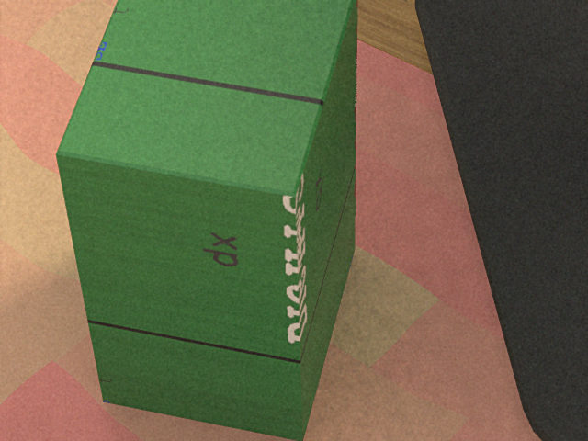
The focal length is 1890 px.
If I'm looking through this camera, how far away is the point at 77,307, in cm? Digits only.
60.4

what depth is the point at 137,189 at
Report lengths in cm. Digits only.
48.8

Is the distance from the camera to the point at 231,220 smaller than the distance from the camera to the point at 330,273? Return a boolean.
true

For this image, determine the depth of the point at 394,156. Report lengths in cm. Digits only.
63.9

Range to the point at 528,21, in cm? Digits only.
66.0

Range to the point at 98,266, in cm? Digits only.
52.2

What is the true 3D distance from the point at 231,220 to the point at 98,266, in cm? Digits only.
5.1

